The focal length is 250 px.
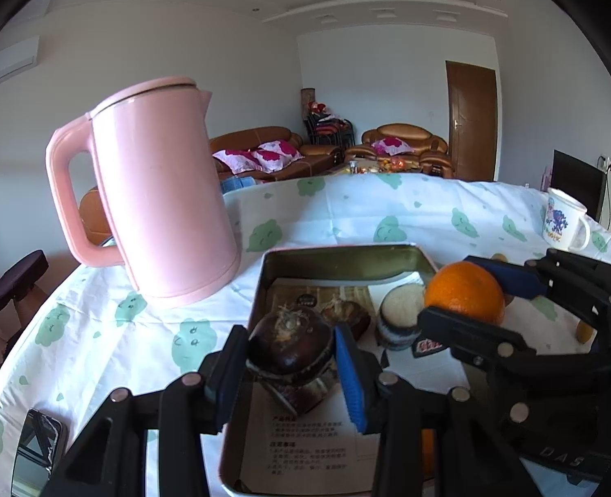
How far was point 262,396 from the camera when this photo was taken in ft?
0.478

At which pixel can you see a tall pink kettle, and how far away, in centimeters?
(154, 188), 19.2 centimeters

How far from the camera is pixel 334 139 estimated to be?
12.238ft

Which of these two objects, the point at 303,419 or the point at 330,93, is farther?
the point at 330,93

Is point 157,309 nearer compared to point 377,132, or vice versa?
point 157,309

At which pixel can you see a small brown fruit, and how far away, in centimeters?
[348, 314], 18.3 centimeters

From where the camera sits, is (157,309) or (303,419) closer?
(303,419)

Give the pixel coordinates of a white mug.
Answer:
(563, 225)

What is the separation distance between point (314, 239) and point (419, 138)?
371.7 centimetres

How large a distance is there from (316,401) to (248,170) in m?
2.268

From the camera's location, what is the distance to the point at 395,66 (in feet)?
10.253

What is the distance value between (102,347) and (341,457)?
0.243 metres

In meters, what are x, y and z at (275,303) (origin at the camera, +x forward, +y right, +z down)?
(0.225, -0.028, 0.051)

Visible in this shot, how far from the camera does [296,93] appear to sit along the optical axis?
3.843m

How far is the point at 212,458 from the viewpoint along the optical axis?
10.5 centimetres

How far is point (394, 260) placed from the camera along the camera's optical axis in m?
0.234

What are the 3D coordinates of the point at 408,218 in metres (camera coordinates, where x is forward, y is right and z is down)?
(0.358, 0.158, -0.047)

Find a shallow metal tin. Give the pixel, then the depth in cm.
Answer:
(338, 258), 23.6 cm

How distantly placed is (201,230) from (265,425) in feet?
0.617

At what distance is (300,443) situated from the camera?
4.56 inches

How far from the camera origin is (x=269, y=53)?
10.029ft

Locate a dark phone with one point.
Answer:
(38, 451)

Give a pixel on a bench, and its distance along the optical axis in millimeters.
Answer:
(338, 209), 361 millimeters
